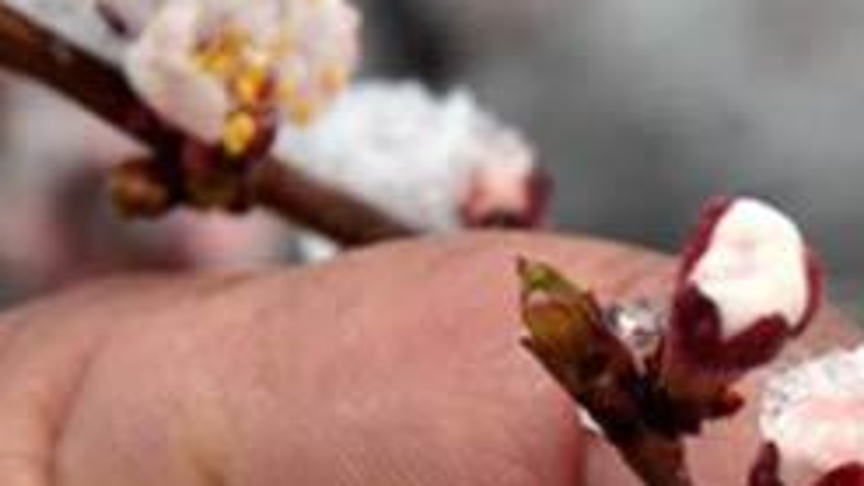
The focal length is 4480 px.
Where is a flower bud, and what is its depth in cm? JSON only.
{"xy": [736, 298], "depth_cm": 22.8}
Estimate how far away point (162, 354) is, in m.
0.302
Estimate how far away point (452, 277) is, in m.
0.287
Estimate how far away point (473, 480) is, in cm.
28.3
